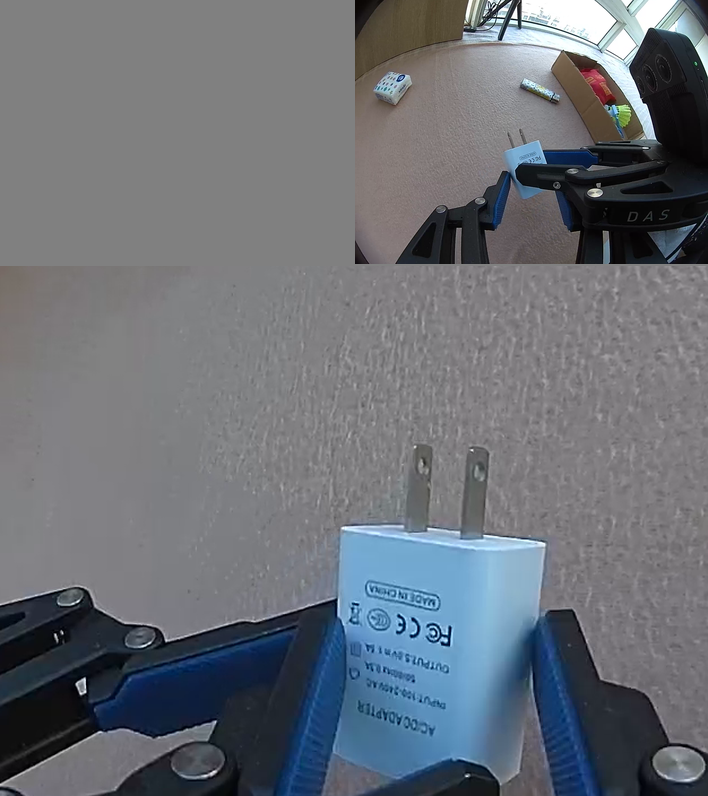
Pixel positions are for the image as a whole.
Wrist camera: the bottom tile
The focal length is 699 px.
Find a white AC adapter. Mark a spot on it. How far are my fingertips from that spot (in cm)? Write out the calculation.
Where the fingertips would meet: pixel (441, 644), depth: about 12.9 cm
White AC adapter: pixel (438, 650), depth: about 11.7 cm
Forward = object depth - fingertip depth = 11.7 - 12.9 = -1.2 cm
Right of the fingertips: about -0.1 cm
Down from the fingertips: about -0.2 cm
Straight-line distance = sqrt(forward^2 + right^2 + down^2) = sqrt((-1.2)^2 + (-0.1)^2 + (-0.2)^2) = 1.2 cm
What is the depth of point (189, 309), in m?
0.290
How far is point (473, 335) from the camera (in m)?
0.213
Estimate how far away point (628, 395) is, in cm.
18.3
